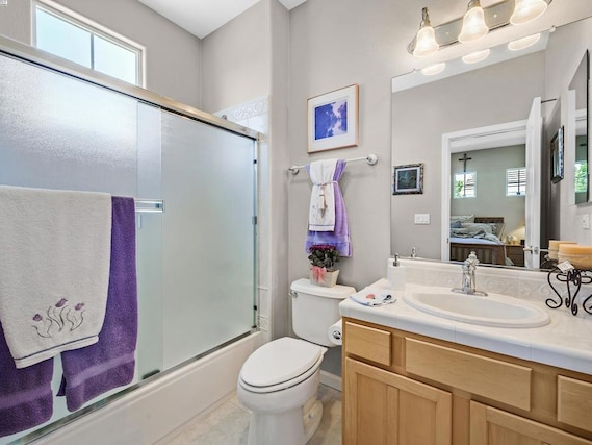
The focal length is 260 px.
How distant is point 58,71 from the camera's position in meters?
1.09

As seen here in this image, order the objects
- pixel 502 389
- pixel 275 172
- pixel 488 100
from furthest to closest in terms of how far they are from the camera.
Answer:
pixel 275 172, pixel 488 100, pixel 502 389

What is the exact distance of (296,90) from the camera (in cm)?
196

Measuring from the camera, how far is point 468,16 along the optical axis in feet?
3.96

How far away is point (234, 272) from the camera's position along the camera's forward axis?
6.06 feet

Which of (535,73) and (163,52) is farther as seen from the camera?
(163,52)

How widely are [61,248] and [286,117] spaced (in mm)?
1544

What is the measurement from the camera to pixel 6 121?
100 cm

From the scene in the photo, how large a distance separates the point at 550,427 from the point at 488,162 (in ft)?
3.42

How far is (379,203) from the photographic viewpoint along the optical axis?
1.59 metres

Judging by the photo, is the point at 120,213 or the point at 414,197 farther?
the point at 414,197

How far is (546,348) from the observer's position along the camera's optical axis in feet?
2.38

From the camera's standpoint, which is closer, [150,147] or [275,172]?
[150,147]

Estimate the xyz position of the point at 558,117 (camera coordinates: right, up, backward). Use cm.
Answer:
(113, 45, -109)

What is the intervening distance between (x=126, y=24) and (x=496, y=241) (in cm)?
275

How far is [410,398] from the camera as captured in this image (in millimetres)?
962

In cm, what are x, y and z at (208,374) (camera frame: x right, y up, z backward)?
(-53, -92, -162)

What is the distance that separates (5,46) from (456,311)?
2.03 m

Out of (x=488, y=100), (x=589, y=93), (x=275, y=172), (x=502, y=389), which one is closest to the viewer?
(x=502, y=389)

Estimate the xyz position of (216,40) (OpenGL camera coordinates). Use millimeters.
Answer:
(-662, 1538, -2261)

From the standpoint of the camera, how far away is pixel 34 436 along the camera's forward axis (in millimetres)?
1057

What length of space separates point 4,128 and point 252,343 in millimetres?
1674

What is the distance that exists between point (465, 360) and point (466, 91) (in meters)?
1.24
